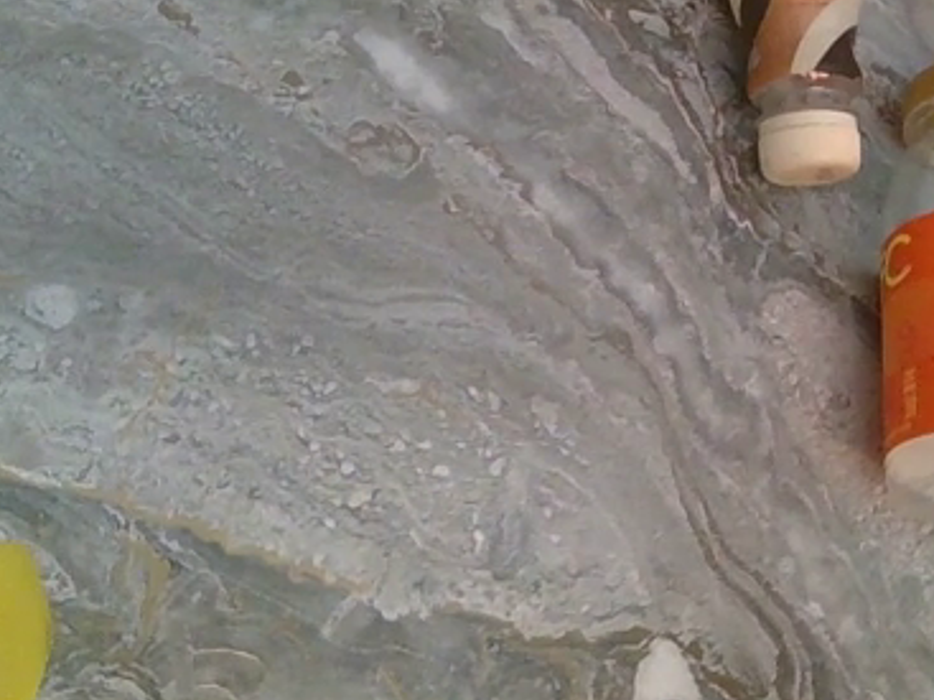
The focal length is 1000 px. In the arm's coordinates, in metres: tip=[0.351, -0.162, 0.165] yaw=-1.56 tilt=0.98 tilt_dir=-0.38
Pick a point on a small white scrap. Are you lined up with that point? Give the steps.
Small white scrap: pixel (665, 680)
Where the gripper would land if it went straight down: (191, 642)
Gap right in the picture: about 0.123 m
Gap up in the picture: about -0.007 m
Picture right, in the arm's axes = (cos(yaw), sin(yaw)) = (cos(-1.56), sin(-1.56)) = (0.011, -1.000)
Picture up, in the arm's axes = (-sin(yaw), cos(yaw)) = (1.000, 0.011)
Move = gap right * picture right + gap up * picture up = 0.123 * (0.011, -1.000) + (-0.007) * (1.000, 0.011) = (-0.006, -0.123) m
Target = tip + move = (0.351, -0.162) + (-0.006, -0.123) = (0.345, -0.285) m
Length of the move = sqrt((-0.006)^2 + (-0.123)^2) = 0.123 m
Lined up (within 0.02 m)? 0.123 >= 0.02, so no
